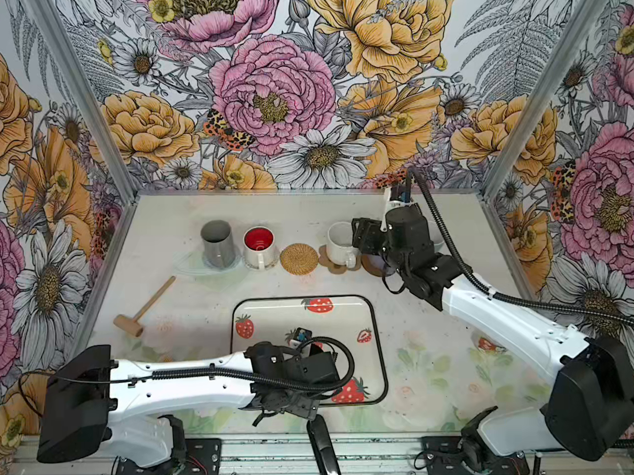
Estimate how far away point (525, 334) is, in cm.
48.3
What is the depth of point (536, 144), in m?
1.056
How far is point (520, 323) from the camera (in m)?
0.495
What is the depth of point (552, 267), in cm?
98.5
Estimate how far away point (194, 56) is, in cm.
94.8
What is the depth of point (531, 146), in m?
1.070
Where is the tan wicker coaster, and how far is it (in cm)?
(299, 259), 107.1 cm
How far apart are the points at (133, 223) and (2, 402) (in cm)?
55.5
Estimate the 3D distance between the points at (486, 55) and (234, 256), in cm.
84.2
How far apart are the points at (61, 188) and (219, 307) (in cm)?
48.6
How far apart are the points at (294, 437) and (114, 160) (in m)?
0.925
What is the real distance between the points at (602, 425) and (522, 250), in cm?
78.4
